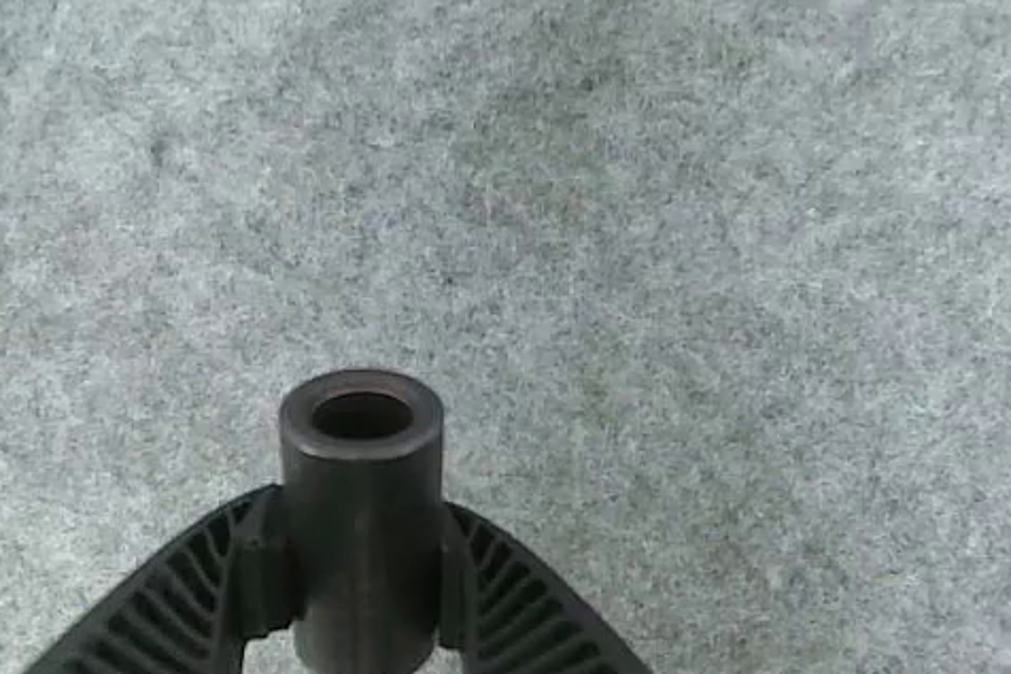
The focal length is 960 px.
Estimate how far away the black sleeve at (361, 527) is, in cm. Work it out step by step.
Actual size ≈ 1.9 cm
Edges: (287, 529), (442, 525)
Apparent size = √((442 − 287)² + (529 − 525)²) = 155 px
Distance = focal length × actual size / apparent size = 960 × 1.9 / 155 = 11.8 cm
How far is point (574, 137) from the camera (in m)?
0.231
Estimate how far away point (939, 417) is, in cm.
21.6
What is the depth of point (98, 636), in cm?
9.8
